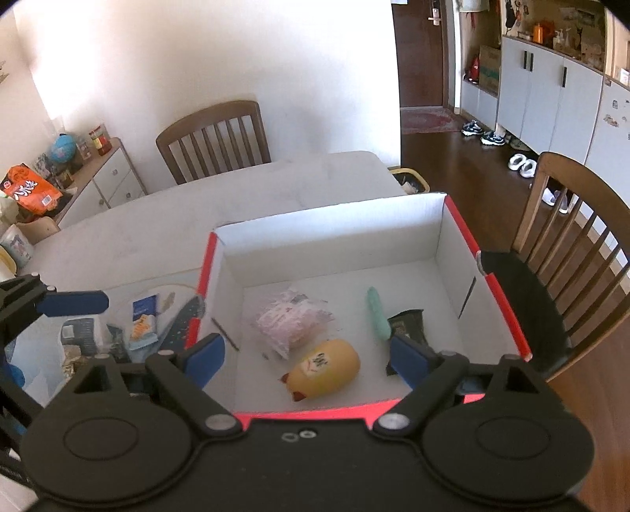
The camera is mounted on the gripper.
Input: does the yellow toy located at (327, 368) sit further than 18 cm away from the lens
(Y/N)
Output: Y
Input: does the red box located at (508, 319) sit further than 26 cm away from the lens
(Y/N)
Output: N
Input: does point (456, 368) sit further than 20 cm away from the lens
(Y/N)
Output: N
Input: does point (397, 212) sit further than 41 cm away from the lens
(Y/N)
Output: N
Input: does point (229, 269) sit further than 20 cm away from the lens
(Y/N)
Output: Y
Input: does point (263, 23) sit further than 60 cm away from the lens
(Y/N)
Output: Y
